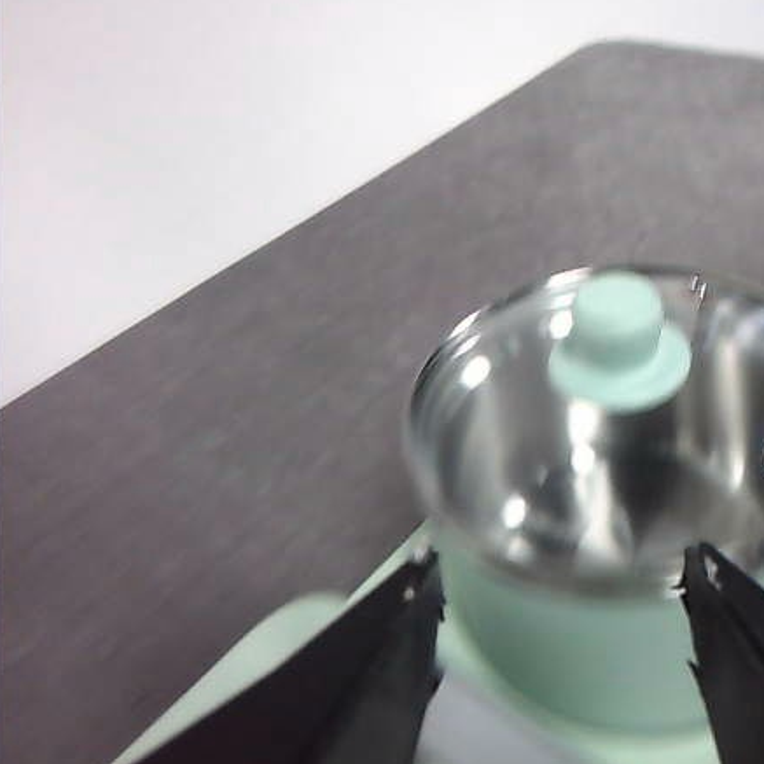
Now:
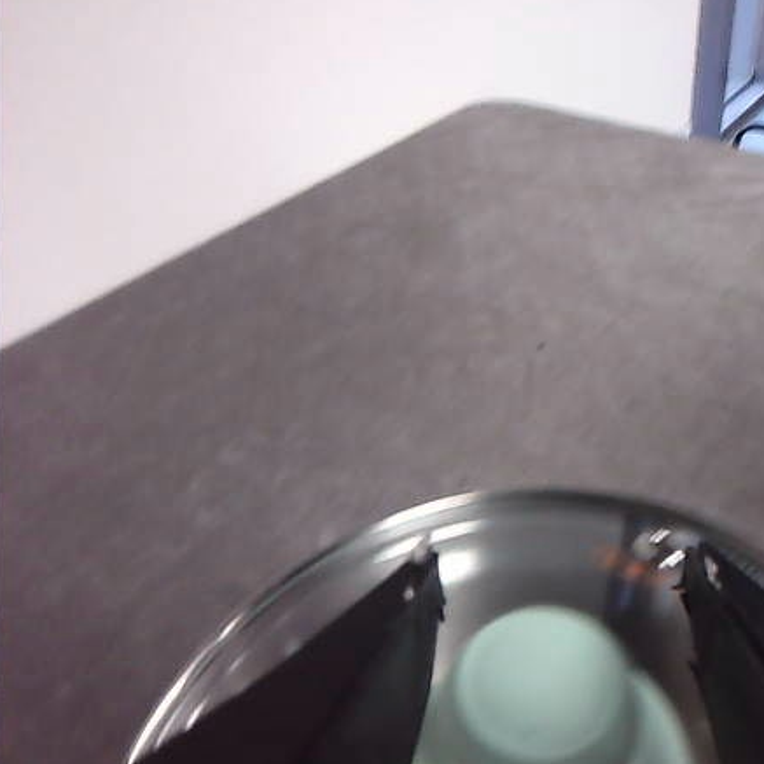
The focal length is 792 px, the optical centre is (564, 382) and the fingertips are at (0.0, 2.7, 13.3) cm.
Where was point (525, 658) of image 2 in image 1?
[611, 296]
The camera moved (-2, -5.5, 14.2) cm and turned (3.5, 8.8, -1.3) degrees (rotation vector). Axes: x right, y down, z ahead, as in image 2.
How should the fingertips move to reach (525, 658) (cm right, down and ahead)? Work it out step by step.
Match in image 1: (611, 296)
Lens distortion: small
Corrected for the turn = (611, 296) rotated by (-3.5, -8.8, 1.3) degrees = (491, 344)
Disparity in y = 344 - 658 = -314 px
Pixels from centre = 344 - 382 = -38 px
Depth = (focal length · move down - pixels from centre · move ahead) / disparity = (792 · (-5.5) - (-38) · 14.2) / (-314) = (-4356 - (-539.6)) / (-314) = -3816.4 / (-314) = 12.2 cm
Right of the camera = (x - centre x) · depth / focal length = (525 - 564) · 12.2 / 792 = -0.6 cm
Down from the camera = (y - centre y) · depth / focal length = (658 - 382) · 12.2 / 792 = 4.3 cm
Offset = (right, down, depth) - fingertips = (-0.6, 4.3, 12.2) - (0.0, 2.7, 13.3) = (-0.6, 1.6, -1.1) cm
If I closed now, would that point be between the fingertips? maybe
